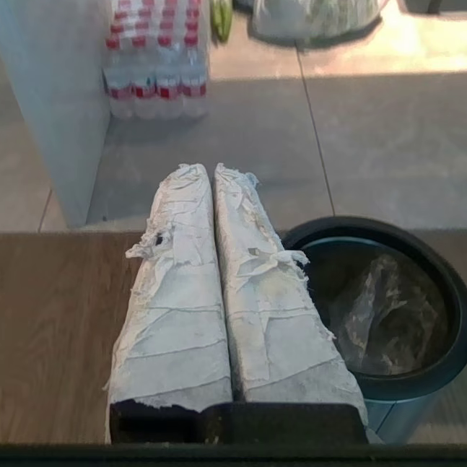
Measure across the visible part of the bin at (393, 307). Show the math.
Actual size ~ 20.7 cm
Endpoints: (352, 215), (434, 397)
Apparent size = sqrt((434 - 352)**2 + (397 - 215)**2) = 200 px
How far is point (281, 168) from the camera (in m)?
1.066
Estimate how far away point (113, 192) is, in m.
1.060
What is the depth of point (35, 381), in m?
0.785
